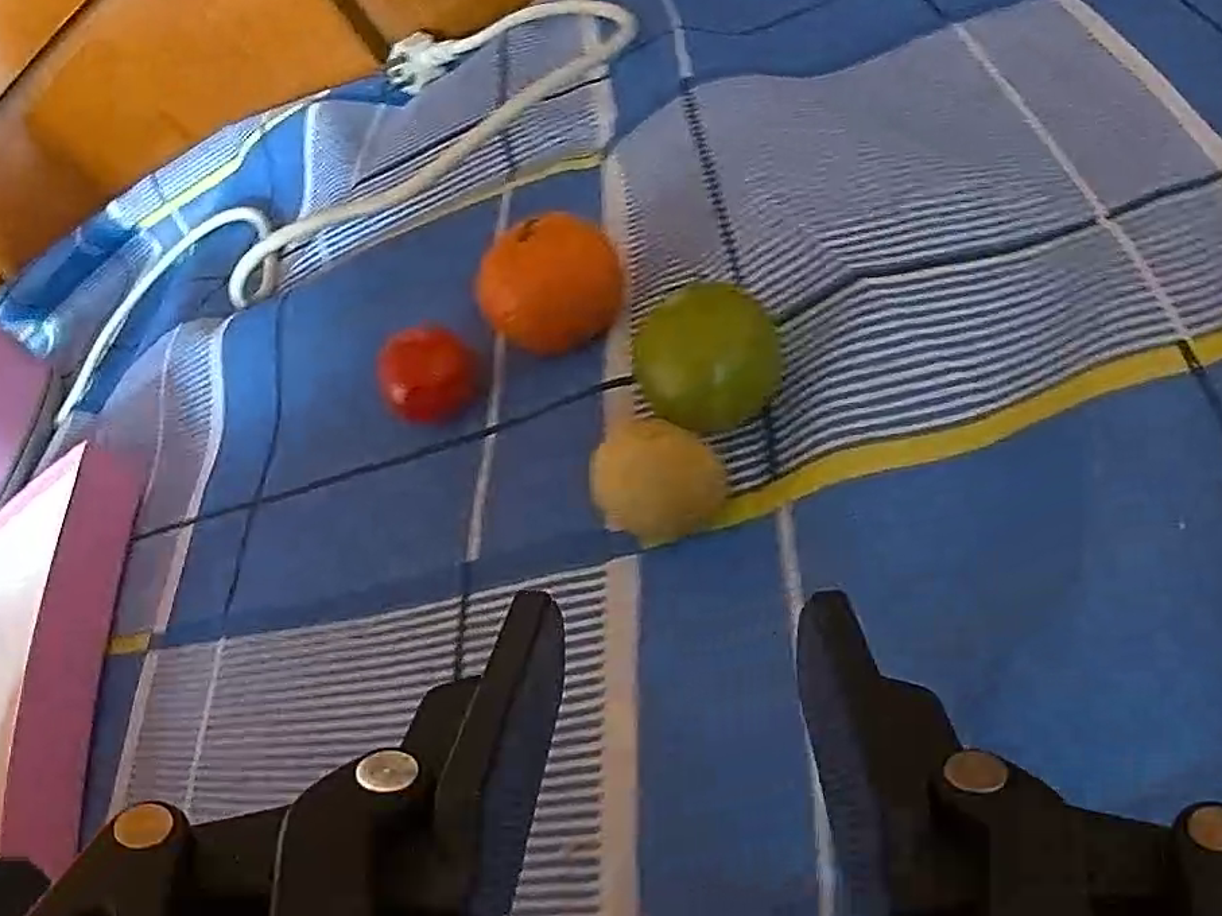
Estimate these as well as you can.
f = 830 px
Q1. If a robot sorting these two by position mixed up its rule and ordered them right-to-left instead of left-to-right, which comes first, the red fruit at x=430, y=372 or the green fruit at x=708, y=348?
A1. the green fruit

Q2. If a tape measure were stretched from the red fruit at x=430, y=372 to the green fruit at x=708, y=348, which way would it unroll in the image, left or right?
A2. right

